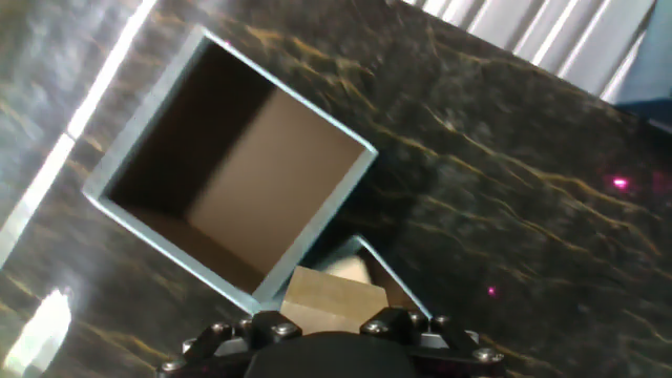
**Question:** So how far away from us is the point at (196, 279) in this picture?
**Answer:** 16.1 inches.

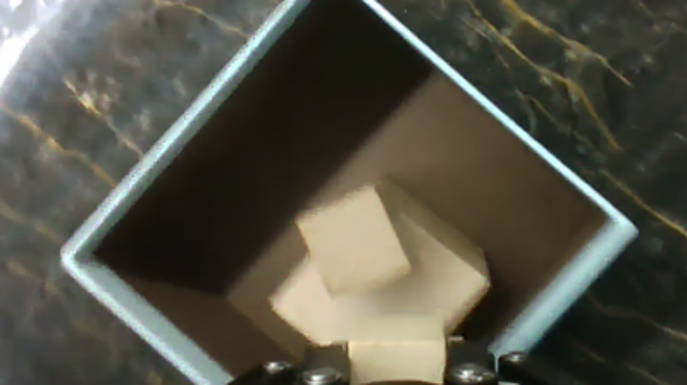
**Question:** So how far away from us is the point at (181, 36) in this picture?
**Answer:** 14.7 inches.

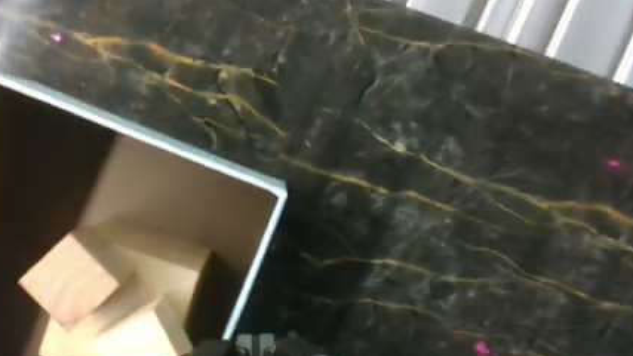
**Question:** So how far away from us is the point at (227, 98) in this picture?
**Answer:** 14.1 inches.

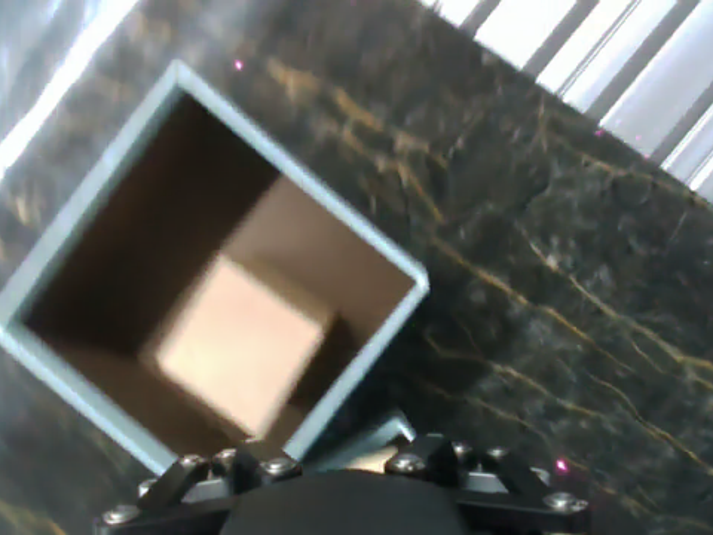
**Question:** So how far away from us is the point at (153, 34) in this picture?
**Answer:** 14.6 inches.

